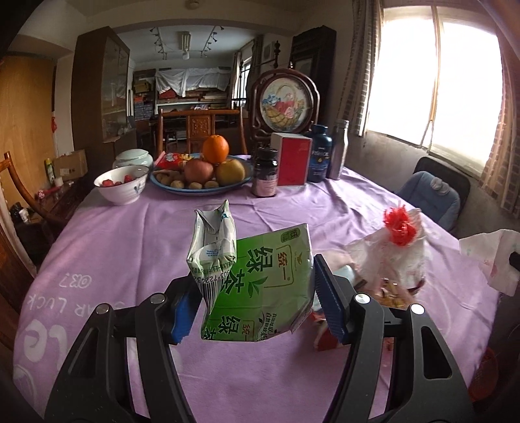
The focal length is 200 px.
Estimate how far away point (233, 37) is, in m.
2.705
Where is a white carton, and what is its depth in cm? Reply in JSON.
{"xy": [213, 247], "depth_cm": 9.5}
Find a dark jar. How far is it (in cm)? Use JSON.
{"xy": [265, 172], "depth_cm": 46.6}
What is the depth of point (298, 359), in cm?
16.3
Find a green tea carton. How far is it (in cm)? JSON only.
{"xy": [269, 286], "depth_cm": 10.0}
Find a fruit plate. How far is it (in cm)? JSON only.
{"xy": [201, 190], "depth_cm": 45.0}
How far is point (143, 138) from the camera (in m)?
3.199
